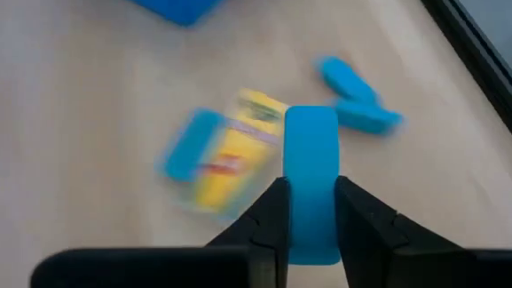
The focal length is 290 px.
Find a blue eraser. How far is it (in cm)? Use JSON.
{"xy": [311, 124], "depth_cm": 10.9}
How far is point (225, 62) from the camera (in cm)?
23.9
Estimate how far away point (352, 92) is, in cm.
22.9
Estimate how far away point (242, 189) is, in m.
0.185
